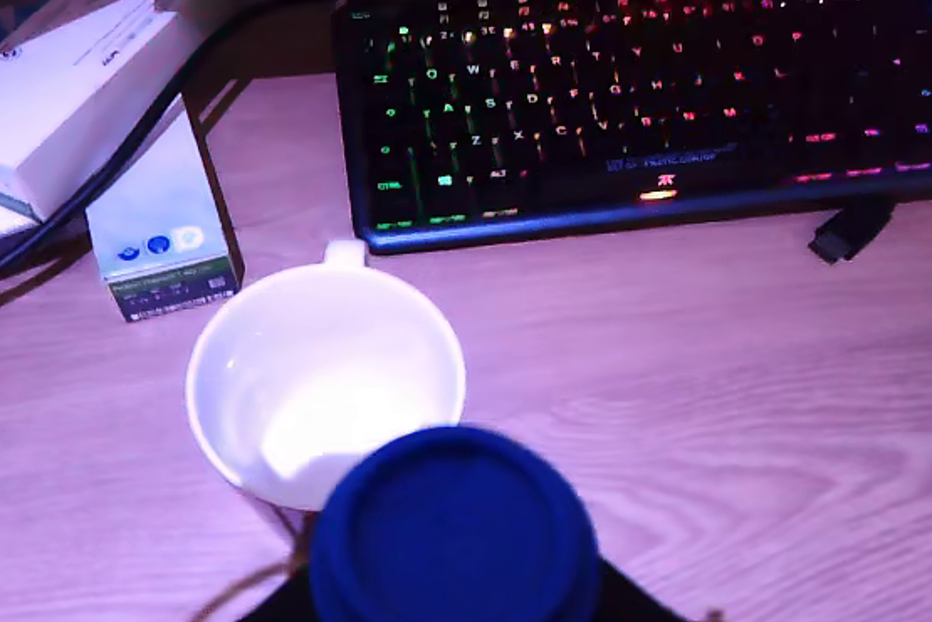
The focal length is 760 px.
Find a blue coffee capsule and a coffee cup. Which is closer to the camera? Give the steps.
Blue coffee capsule: pixel (454, 553), depth ≈ 7.7 cm
Coffee cup: pixel (262, 350), depth ≈ 25.1 cm
Depths: 7.7 < 25.1
Closer to the camera: blue coffee capsule
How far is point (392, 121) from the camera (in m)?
0.342
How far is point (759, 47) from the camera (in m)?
0.358
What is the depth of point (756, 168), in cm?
33.6
